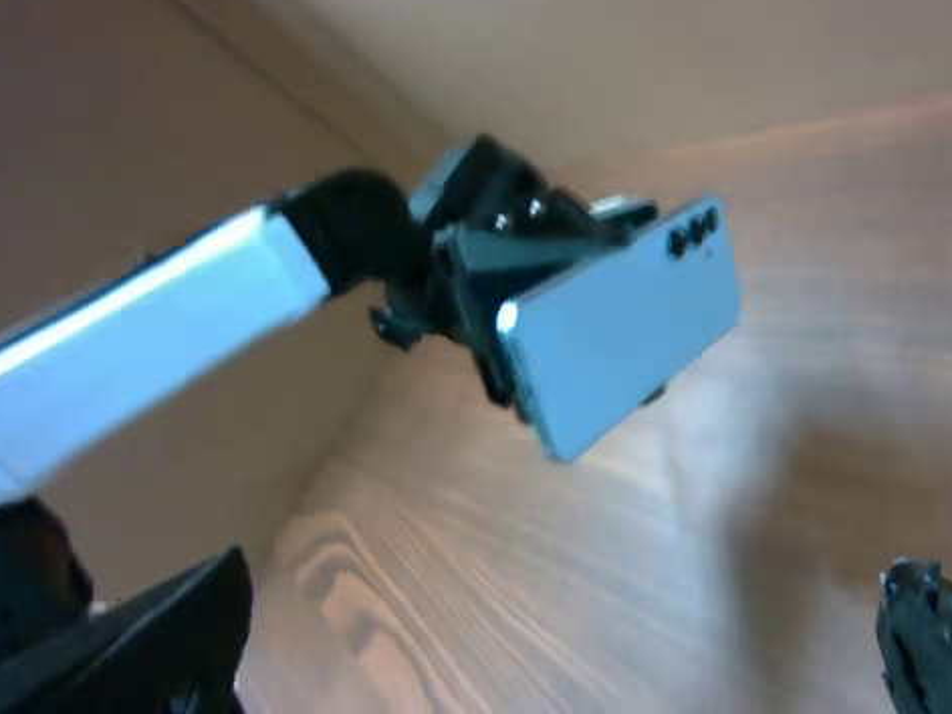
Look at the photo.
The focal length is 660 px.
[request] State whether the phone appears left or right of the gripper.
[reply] right
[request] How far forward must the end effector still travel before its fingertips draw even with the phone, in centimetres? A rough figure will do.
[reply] 18
